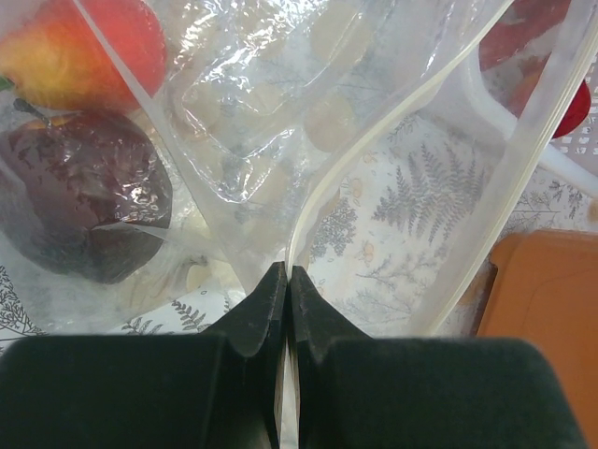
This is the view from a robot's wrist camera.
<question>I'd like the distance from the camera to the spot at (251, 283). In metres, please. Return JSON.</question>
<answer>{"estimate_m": 0.275}</answer>
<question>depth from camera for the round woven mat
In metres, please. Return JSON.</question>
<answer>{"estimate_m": null}</answer>
